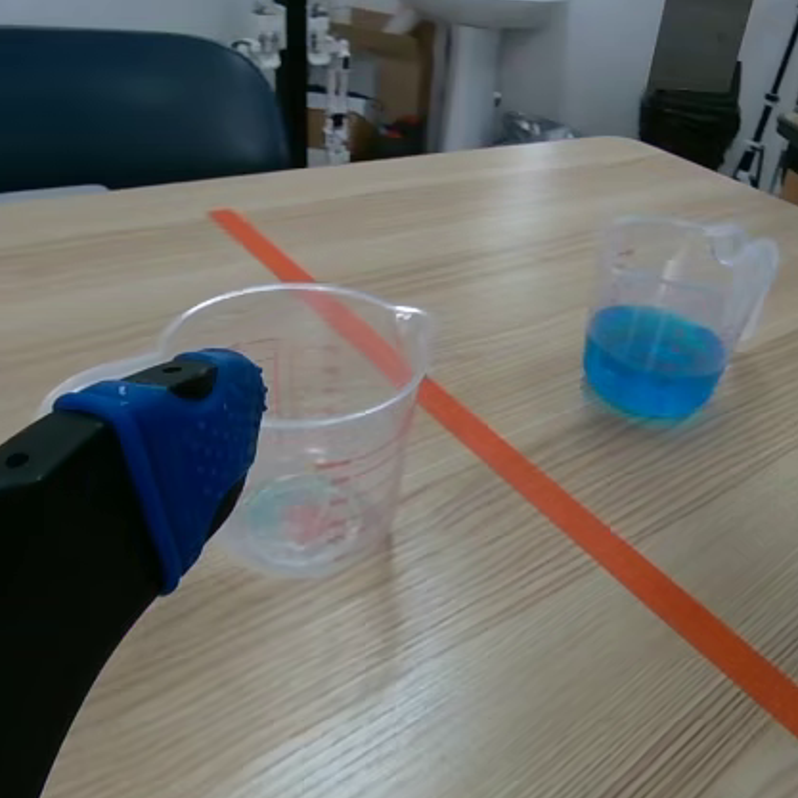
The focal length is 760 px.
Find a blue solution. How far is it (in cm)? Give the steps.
Pixel: (655, 364)
Endpoints: (586, 341), (715, 384)
Apparent size = sqrt((715 - 586)^2 + (384 - 341)^2) = 136 px
Physical size ≈ 7.2 cm
Distance from the camera = focal length * physical size / apparent size = 760 * 7.2 / 136 = 40.2 cm
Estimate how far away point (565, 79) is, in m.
2.652
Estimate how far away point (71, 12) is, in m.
1.603
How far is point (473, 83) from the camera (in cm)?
254.2
